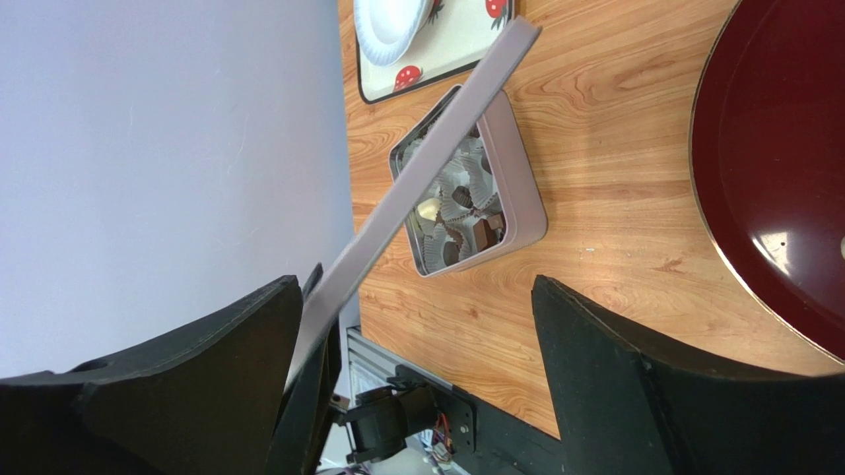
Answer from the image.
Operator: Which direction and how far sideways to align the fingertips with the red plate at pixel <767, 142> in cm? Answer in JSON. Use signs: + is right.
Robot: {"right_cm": 23.5}
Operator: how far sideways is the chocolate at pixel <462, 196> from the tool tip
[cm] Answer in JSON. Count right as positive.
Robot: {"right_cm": 5.5}
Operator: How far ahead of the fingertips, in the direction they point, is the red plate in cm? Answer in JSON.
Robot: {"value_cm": 14.6}
